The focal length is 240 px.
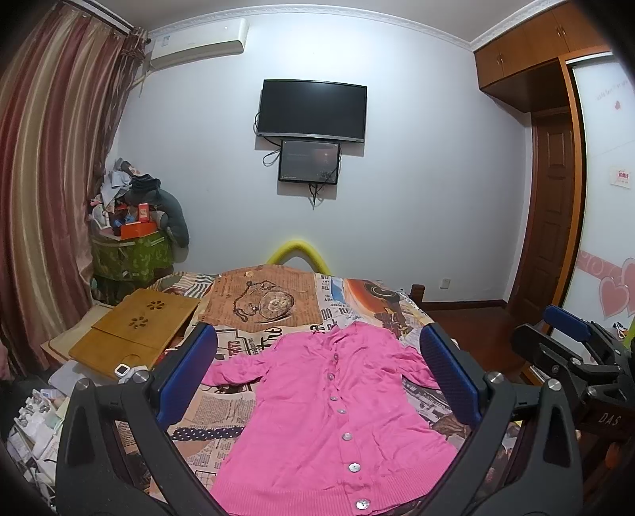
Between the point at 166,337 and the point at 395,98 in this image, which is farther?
the point at 395,98

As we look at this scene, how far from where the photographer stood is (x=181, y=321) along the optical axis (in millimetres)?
737

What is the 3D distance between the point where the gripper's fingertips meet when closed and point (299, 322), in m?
0.650

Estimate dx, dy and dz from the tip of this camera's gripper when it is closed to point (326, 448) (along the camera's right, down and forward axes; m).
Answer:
(0.012, 0.228, 0.129)

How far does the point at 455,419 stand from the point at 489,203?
80.58 inches

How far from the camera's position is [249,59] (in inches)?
53.07

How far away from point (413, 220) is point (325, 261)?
2.451 feet

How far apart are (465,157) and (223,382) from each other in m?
2.143

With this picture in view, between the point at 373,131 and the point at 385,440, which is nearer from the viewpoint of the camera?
the point at 385,440

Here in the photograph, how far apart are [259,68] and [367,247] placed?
1.608 m

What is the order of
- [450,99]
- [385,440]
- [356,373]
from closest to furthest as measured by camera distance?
[385,440] < [356,373] < [450,99]

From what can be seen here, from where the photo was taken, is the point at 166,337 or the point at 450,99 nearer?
the point at 166,337

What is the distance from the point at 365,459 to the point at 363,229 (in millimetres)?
1615

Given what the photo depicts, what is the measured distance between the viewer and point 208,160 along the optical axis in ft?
5.119

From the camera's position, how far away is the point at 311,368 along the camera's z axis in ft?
1.557

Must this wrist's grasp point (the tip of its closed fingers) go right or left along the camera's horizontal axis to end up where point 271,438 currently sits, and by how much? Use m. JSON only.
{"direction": "left", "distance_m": 0.069}

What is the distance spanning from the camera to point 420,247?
5.990 feet

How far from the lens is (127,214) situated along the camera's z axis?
4.329 ft

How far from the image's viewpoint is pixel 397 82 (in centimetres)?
145.2

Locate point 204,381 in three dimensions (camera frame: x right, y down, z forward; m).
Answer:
(-0.239, 0.263, 0.426)

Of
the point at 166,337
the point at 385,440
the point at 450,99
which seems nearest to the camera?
the point at 385,440

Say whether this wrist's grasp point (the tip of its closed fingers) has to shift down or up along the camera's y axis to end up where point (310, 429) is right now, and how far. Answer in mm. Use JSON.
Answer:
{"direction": "down", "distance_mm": 225}

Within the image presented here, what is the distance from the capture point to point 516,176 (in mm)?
1683

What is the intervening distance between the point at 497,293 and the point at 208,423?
8.757 feet

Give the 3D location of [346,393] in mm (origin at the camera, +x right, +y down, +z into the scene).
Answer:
(54, 264, 415)

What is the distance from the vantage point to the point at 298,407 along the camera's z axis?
36.6cm

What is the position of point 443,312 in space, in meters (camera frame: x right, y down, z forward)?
(1.124, 0.508, 1.961)
